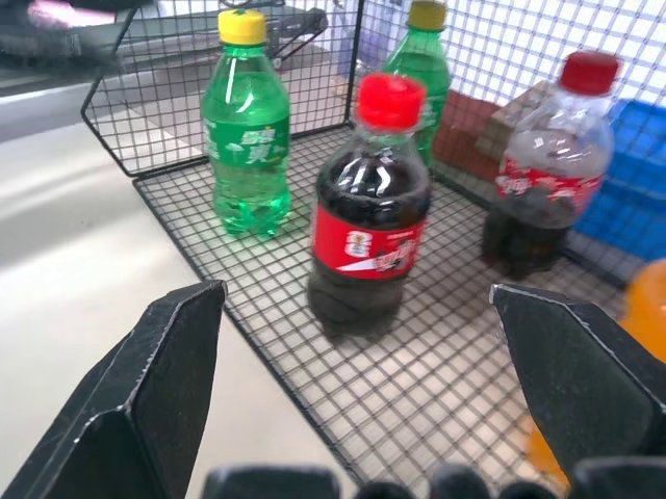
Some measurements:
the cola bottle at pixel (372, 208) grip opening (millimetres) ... 58
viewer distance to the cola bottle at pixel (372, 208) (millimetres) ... 201
